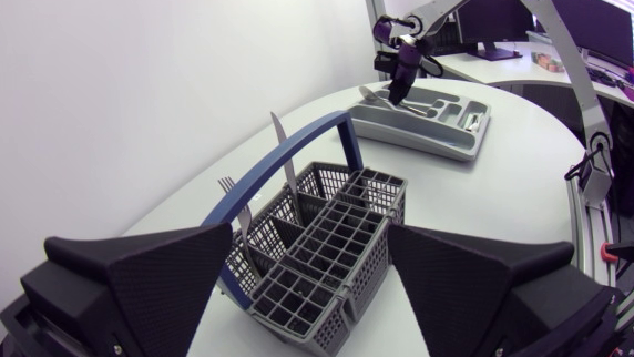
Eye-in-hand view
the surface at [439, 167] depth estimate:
18.5 in.
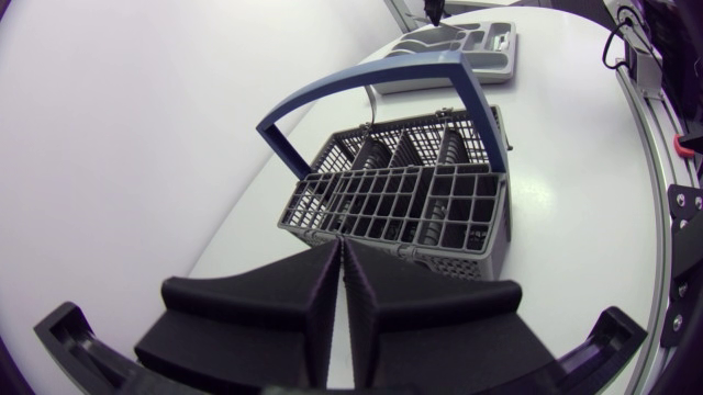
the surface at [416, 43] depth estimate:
24.2 in.
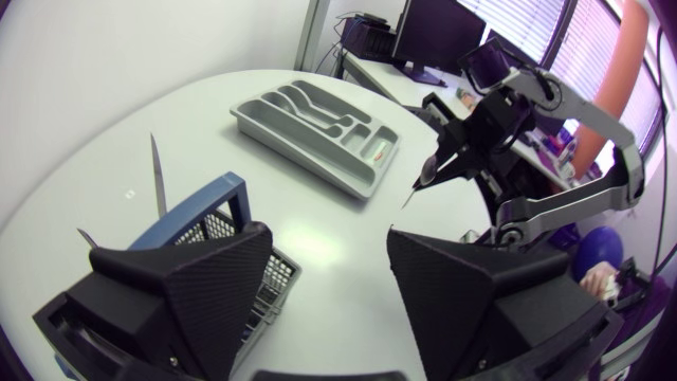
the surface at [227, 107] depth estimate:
23.3 in.
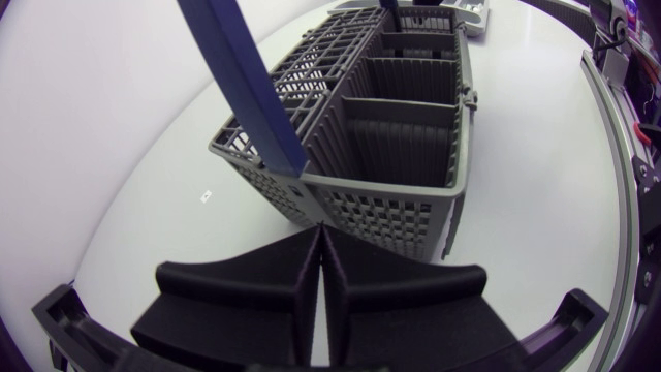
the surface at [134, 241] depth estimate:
12.1 in.
